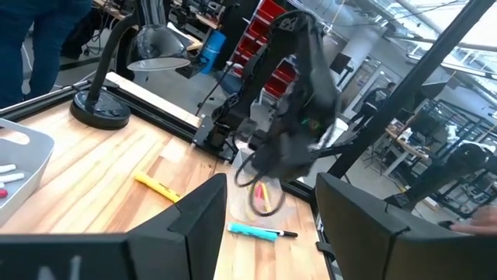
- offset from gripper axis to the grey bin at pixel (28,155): Left 35.4cm, down 9.5cm.
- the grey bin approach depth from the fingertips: 25.6cm.
